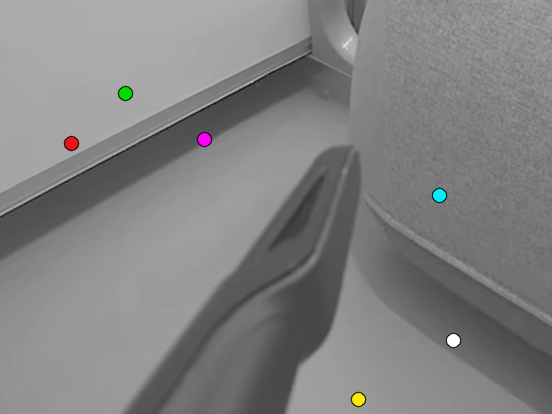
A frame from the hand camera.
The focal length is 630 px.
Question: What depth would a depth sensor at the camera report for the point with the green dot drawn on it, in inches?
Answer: approximately 23.8 inches

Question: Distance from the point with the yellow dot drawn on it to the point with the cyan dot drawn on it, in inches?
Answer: approximately 7.3 inches

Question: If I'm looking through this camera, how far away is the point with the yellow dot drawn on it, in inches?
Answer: approximately 19.6 inches

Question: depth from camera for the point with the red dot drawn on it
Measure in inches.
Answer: approximately 23.5 inches

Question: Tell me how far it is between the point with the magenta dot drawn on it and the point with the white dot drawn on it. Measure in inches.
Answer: approximately 14.0 inches

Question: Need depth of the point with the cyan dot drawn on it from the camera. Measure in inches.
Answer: approximately 15.9 inches

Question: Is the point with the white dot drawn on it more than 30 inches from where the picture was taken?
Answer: no

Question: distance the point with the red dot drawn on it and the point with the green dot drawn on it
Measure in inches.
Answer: approximately 2.4 inches

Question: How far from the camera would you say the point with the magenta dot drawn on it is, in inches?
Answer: approximately 28.5 inches

